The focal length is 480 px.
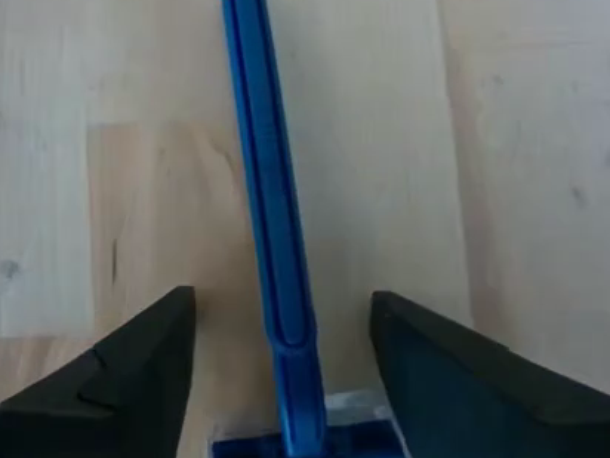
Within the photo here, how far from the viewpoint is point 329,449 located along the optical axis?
0.333ft

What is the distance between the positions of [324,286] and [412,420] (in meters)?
0.034

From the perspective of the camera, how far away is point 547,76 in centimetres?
12.5

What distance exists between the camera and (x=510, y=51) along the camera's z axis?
124mm

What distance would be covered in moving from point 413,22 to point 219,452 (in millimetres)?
110

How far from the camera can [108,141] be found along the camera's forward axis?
0.108 metres

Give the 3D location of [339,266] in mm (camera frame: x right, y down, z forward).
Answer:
(8, 9, 113)

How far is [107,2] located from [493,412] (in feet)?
0.380

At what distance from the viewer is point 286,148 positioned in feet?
0.345

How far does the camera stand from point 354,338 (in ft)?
0.370

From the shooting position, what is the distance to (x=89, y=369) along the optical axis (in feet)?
0.211

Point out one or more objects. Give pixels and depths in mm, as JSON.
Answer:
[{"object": "blue razor", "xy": [267, 177], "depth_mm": 102}]

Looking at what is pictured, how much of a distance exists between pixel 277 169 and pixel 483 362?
0.176 ft

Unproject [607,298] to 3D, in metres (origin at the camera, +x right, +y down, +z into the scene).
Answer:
(0.071, 0.016, 0.123)

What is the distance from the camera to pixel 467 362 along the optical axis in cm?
7.5

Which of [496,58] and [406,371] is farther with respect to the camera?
[496,58]

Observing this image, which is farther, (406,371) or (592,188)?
(592,188)
